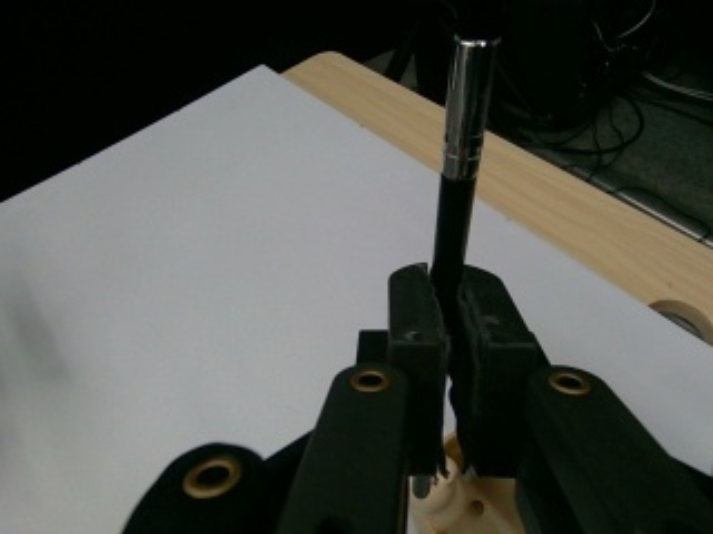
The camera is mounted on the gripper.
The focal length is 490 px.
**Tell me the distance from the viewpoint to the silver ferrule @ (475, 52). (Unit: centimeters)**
7.1 cm

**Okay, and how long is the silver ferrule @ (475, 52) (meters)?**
0.022 m

